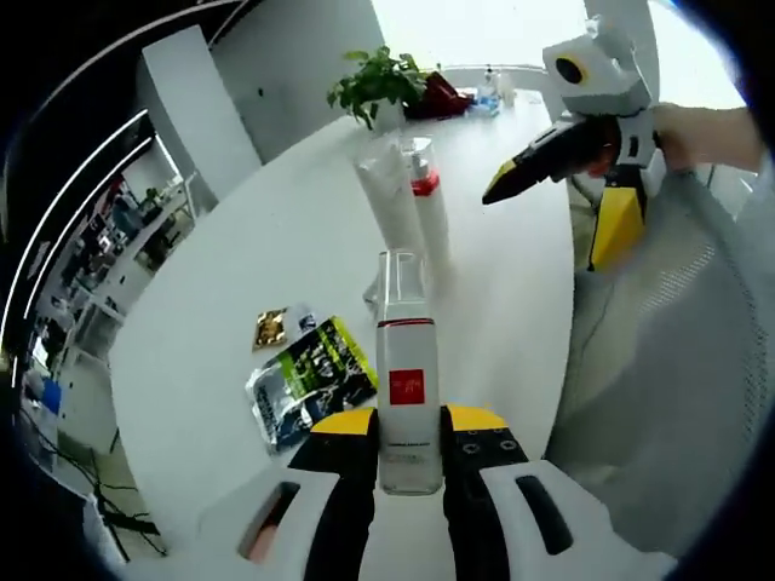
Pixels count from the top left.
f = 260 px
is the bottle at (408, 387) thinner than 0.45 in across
No

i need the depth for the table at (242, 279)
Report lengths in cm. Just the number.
44.8

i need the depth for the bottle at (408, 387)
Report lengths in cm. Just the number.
10.0

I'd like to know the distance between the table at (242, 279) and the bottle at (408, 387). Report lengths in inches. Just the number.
18.3

